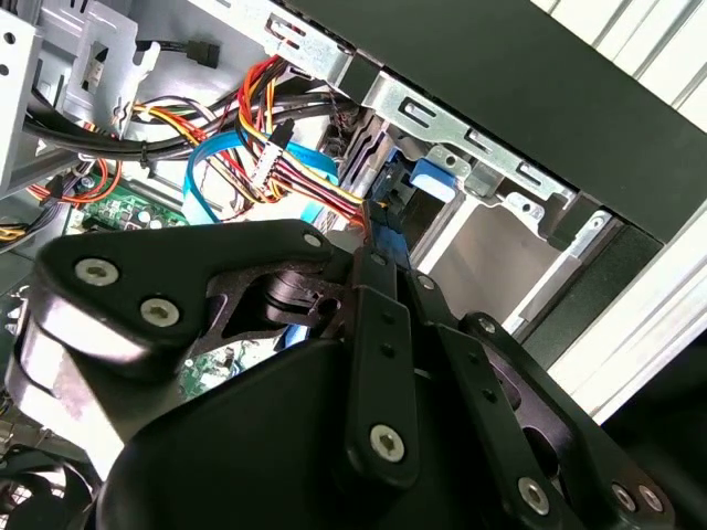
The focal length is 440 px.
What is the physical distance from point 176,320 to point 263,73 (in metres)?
0.128

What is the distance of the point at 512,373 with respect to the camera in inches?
4.31

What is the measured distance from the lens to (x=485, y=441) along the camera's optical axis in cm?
7.4

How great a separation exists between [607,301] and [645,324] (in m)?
0.279

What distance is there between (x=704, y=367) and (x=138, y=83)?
0.517 m

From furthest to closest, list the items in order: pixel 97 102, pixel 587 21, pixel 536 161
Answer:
1. pixel 587 21
2. pixel 97 102
3. pixel 536 161

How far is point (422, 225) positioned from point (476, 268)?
10.4 cm

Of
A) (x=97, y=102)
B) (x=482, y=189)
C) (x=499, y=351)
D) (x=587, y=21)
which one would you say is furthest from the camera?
(x=587, y=21)

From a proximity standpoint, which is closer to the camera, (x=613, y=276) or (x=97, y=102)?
(x=613, y=276)

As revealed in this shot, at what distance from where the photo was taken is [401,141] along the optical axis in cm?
17.0

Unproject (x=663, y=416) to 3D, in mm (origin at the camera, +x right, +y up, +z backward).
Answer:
(292, -144, -405)

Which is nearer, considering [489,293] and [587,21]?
[489,293]

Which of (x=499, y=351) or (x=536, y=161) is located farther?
(x=536, y=161)

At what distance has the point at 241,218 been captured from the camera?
1.006 ft

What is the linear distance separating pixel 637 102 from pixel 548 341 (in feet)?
0.300

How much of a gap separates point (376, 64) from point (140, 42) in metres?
0.159

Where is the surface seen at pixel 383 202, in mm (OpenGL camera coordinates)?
(12, 23, -166)

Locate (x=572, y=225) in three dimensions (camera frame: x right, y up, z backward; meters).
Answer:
(0.080, 0.013, -0.158)

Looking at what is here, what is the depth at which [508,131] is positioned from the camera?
13.9 cm

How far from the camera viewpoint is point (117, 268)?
0.243ft

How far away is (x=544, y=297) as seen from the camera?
0.172 m

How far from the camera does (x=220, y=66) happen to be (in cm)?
28.2

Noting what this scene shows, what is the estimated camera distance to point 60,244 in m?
0.072
